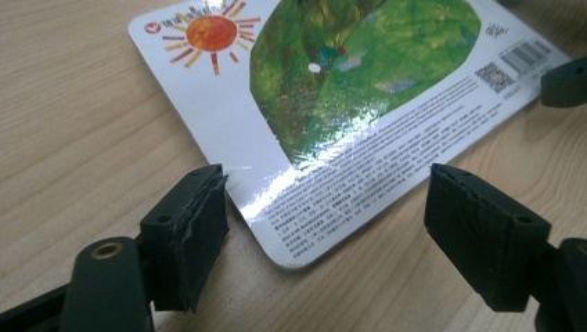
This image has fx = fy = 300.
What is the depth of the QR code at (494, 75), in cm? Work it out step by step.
True size ≈ 1.3 cm
Edge pixels: (485, 66), (504, 86)
Size in the image = √((504 - 485)² + (86 - 66)²) = 28 px
Distance = focal length · true size / size in the image = 300 · 1.3 / 28 = 13.9 cm
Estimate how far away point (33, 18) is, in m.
0.137
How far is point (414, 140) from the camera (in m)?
0.108
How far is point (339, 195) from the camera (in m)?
0.096
